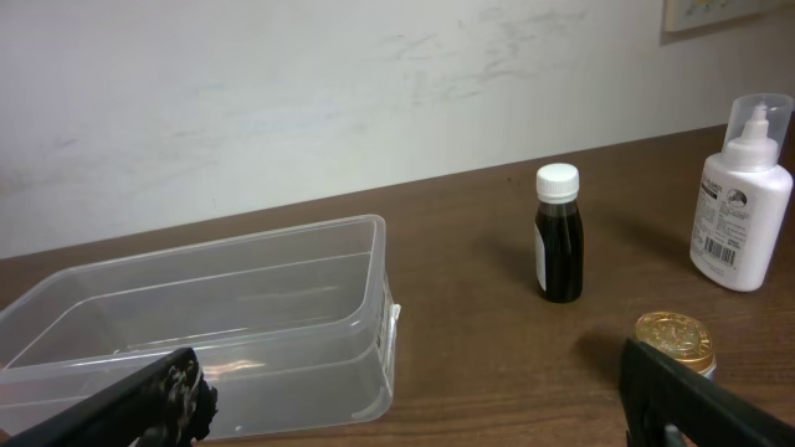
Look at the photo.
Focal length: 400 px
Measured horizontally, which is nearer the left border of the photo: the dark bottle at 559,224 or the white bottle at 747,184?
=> The dark bottle
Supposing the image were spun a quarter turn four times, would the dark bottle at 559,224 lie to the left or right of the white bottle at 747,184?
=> Left
